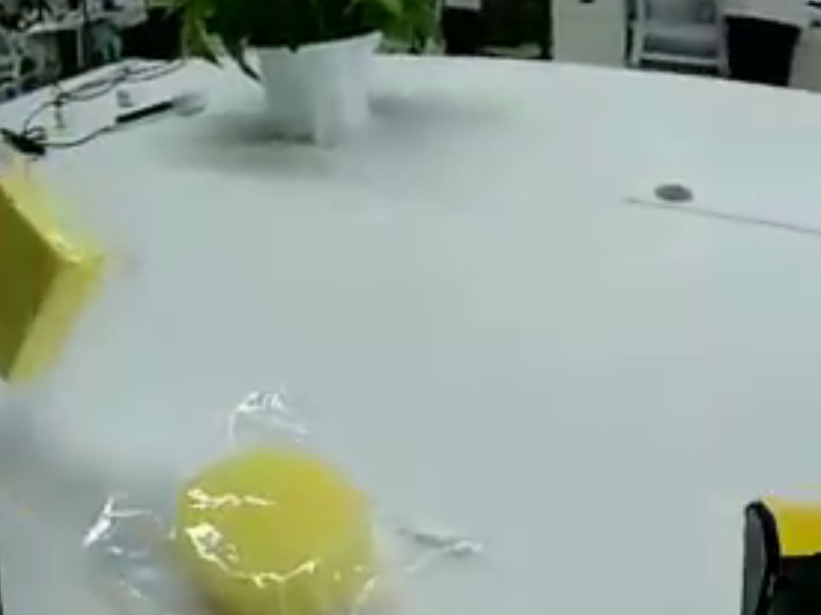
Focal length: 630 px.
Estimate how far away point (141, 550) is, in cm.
26.1
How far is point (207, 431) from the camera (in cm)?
33.7
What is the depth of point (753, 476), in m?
0.256
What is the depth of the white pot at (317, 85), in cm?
80.8
